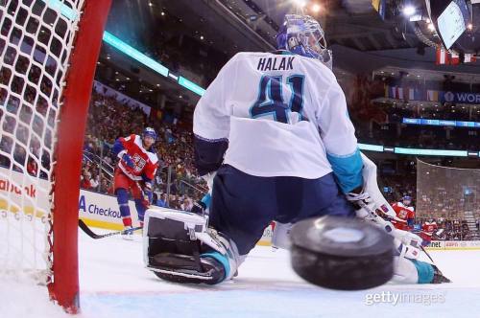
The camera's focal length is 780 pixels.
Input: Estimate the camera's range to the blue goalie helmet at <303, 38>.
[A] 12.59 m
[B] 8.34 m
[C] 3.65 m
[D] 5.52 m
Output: C
